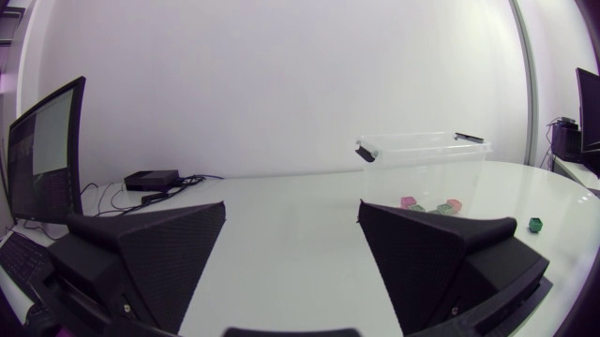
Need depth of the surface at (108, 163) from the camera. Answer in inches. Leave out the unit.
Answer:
33.0
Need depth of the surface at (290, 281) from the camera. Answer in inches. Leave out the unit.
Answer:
11.3
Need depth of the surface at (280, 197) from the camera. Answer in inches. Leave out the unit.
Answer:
24.5
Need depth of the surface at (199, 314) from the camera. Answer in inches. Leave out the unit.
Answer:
8.4
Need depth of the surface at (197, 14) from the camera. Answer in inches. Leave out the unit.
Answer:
26.6
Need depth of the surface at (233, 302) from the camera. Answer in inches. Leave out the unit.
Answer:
9.5
